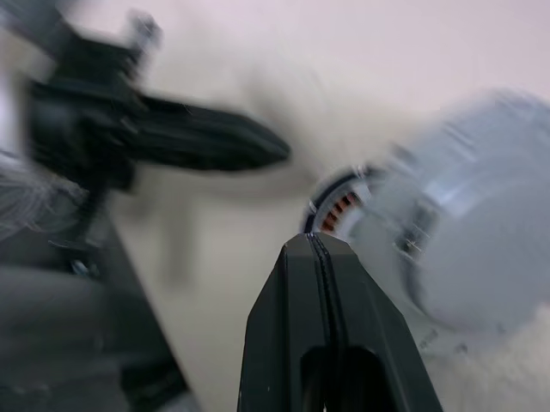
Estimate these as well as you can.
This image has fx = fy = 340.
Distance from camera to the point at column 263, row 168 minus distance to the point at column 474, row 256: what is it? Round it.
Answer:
About 0.09 metres further away.
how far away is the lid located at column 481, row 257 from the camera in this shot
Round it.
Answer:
The depth is 0.09 metres.
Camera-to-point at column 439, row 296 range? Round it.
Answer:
Approximately 0.09 metres.
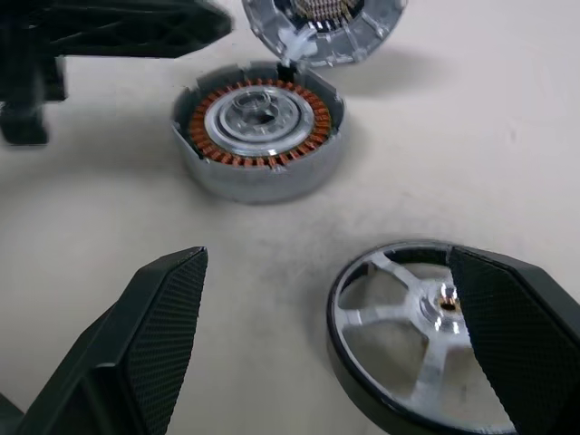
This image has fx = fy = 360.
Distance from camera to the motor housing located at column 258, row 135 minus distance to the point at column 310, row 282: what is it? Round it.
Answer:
About 0.03 metres further away.
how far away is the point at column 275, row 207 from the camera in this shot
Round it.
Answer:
The depth is 0.18 metres.
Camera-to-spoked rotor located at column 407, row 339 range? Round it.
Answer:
Approximately 0.14 metres.
